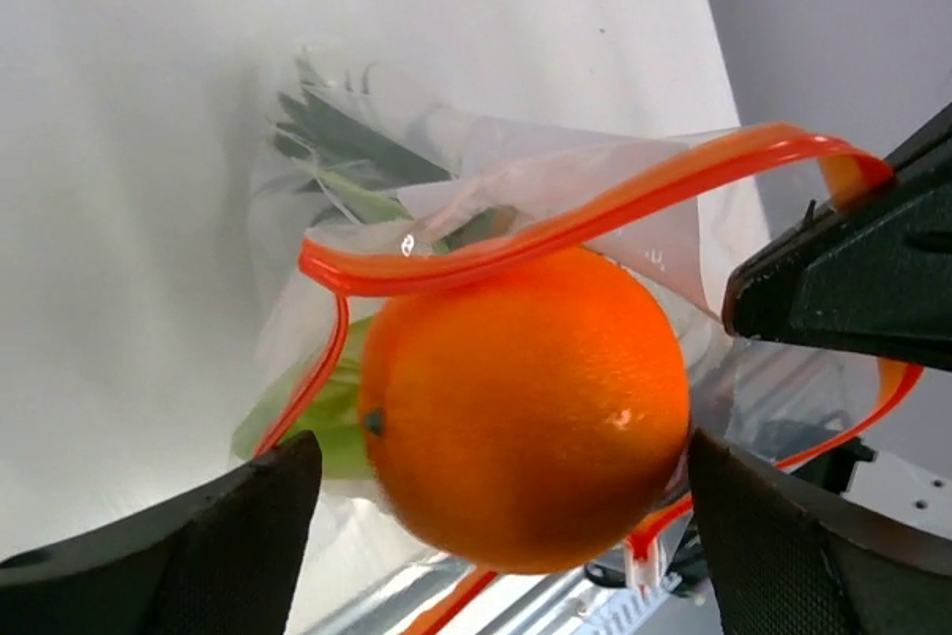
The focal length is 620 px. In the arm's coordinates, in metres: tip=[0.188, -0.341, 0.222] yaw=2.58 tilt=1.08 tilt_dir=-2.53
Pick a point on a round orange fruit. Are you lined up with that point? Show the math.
Round orange fruit: pixel (524, 397)
Spot straight below the gripper: (501, 434)
Offset right in the image ≈ -0.014 m (as if seen from straight overhead; perspective puts the point's pixel right of the landing spot)
Offset up in the image ≈ 0.009 m
Image right, in the arm's axes = (cos(yaw), sin(yaw)) = (cos(2.58), sin(2.58)) = (-0.846, 0.533)
Image up, in the arm's axes = (-sin(yaw), cos(yaw)) = (-0.533, -0.846)
Move = offset right × image right + offset up × image up = -0.014 × (-0.846, 0.533) + 0.009 × (-0.533, -0.846) = (0.007, -0.015) m
Goal = tip + move = (0.188, -0.341) + (0.007, -0.015) = (0.195, -0.356) m
Distance to move = √(0.007² + (-0.015)²) = 0.017 m
Lined up (within 0.02 m)? 0.017 < 0.02, so yes
